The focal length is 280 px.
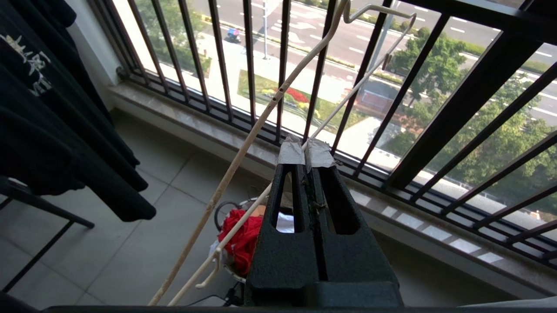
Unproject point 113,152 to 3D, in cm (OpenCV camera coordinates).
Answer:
(-47.7, -1.3, 80.2)

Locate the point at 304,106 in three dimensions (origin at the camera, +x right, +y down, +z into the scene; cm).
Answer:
(8.6, -19.4, 107.8)

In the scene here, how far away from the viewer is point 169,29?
43.07 inches

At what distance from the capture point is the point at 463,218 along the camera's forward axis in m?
1.12

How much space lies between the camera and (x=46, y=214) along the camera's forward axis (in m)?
1.43

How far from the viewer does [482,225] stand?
42.81 inches

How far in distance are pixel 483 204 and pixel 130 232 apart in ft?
5.08

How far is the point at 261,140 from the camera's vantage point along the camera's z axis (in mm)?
1351

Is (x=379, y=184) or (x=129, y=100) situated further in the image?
(x=129, y=100)

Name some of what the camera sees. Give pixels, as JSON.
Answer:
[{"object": "red garment", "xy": [241, 236]}]

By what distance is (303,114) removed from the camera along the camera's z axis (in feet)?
3.70

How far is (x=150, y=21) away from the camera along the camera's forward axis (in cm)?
112.7

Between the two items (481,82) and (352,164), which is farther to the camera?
(352,164)

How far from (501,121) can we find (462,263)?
0.74 meters

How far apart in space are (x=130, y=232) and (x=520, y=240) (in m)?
1.68

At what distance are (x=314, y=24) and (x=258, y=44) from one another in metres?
0.23

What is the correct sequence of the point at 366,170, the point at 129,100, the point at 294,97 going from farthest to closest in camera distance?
the point at 129,100, the point at 366,170, the point at 294,97

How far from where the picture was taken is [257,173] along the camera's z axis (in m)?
1.46
